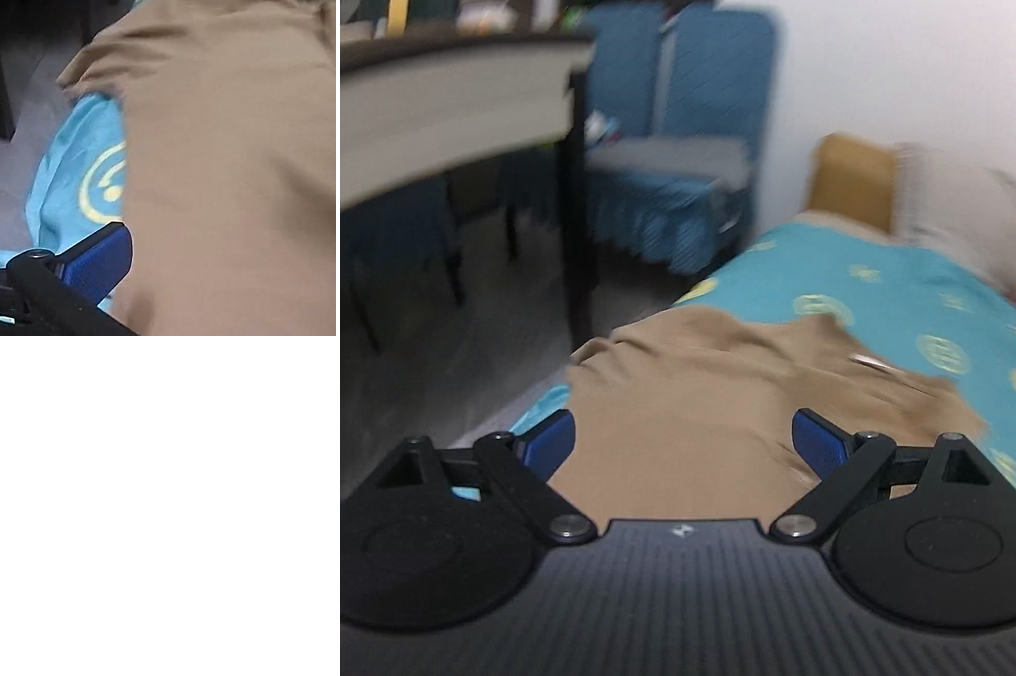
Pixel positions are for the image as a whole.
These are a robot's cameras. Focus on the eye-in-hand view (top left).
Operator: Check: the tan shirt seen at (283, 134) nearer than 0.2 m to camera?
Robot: no
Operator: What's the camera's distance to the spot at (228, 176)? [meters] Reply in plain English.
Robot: Estimated at 0.30 m.
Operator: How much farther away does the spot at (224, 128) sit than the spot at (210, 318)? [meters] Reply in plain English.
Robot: Something like 0.10 m.
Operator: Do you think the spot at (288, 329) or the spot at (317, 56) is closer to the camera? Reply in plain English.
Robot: The spot at (288, 329) is closer to the camera.
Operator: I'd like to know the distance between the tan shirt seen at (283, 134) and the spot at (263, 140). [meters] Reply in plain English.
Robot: They're about 0.02 m apart.
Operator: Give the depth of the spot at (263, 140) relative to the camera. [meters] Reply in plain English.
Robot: The depth is 0.32 m.
